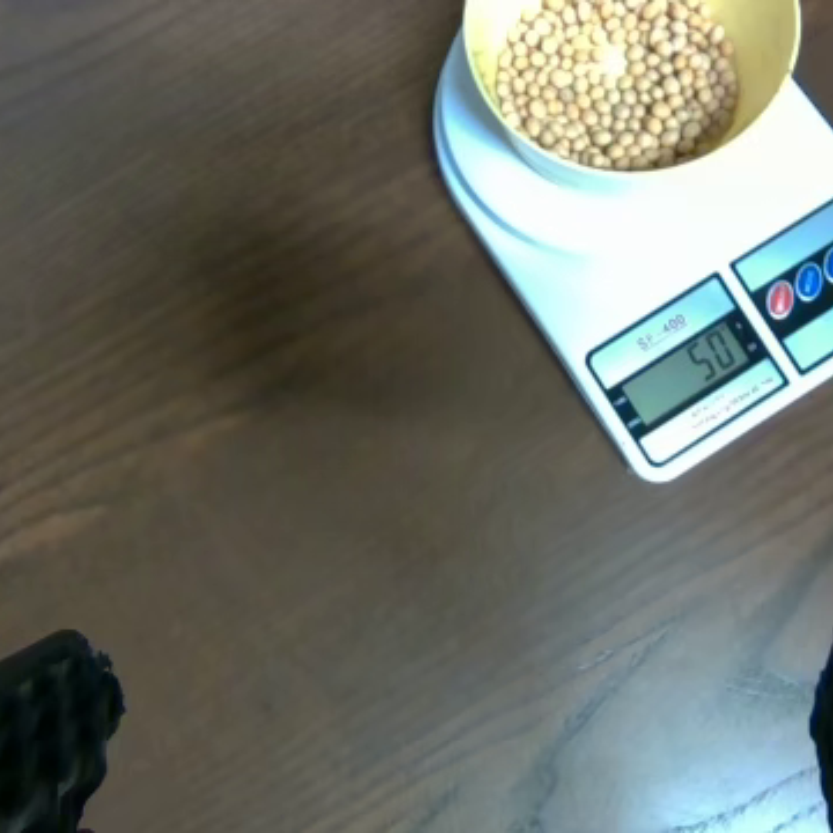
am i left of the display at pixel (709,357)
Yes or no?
Yes.
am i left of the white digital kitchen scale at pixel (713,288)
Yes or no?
Yes.
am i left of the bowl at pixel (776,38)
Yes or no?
Yes.
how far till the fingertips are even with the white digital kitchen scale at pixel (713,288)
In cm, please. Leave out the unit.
23.4
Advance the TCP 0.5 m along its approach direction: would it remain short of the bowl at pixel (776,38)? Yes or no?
No.
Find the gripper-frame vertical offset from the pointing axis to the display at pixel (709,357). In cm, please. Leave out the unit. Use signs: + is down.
4.2
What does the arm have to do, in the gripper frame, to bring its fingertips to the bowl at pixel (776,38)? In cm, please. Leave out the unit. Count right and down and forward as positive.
[11.3, -7.7, 23.8]
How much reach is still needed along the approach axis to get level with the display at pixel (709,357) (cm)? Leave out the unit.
22.0
